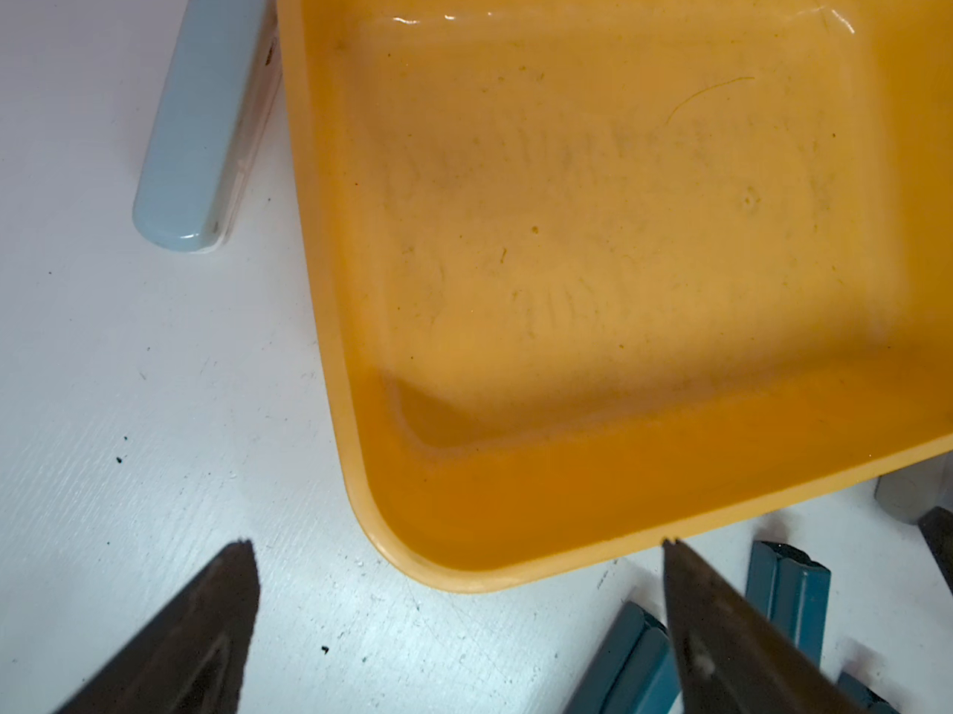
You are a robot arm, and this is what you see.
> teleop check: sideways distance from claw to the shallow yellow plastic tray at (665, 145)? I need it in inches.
right: 4.7
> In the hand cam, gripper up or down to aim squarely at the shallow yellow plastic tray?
up
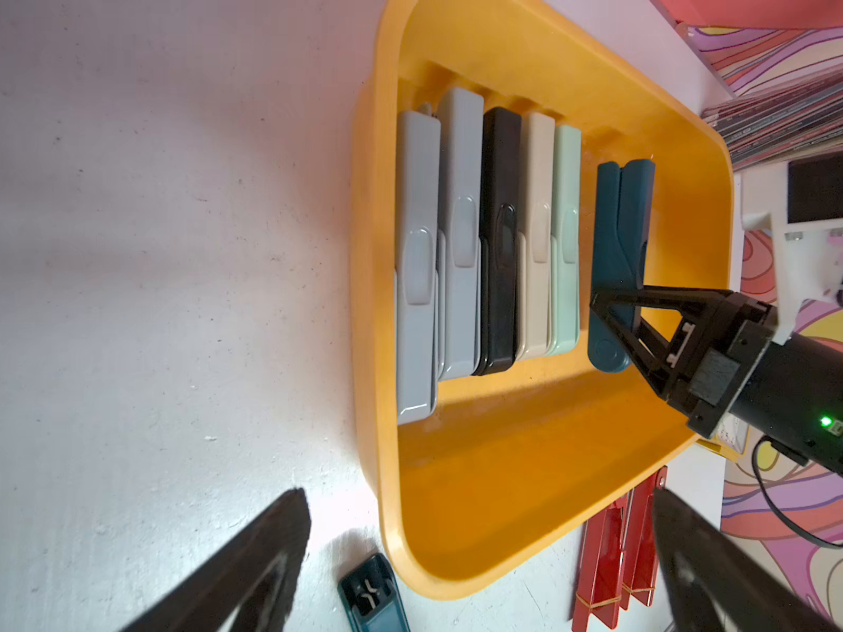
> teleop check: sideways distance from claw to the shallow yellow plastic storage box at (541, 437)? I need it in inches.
right: 2.0
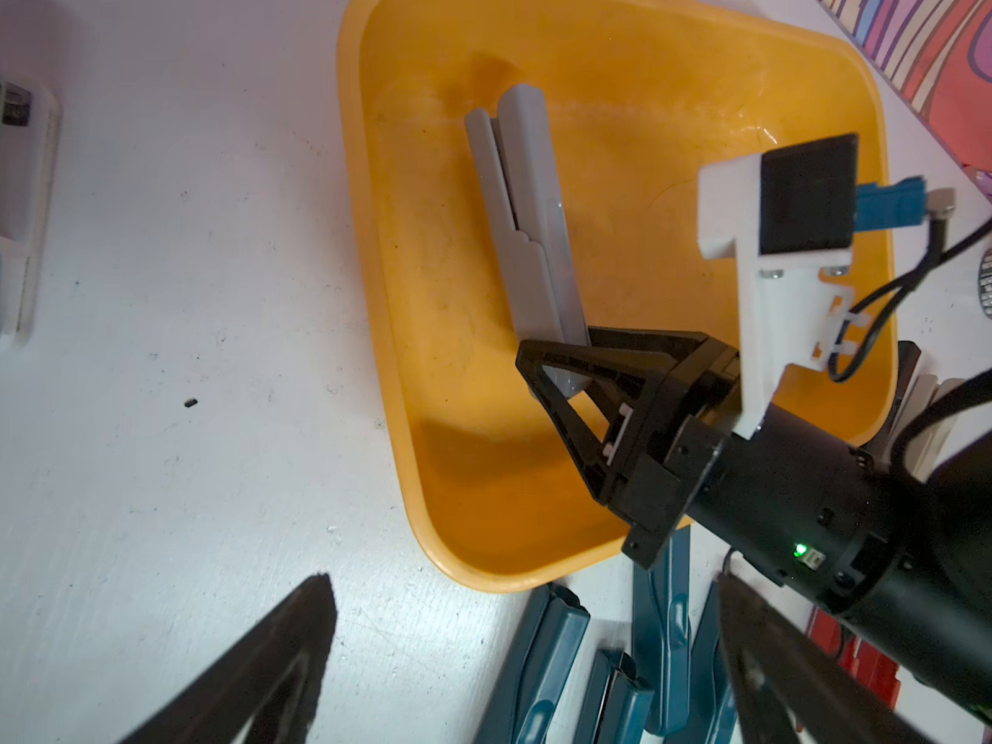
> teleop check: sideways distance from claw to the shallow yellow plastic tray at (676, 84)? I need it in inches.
right: 4.0
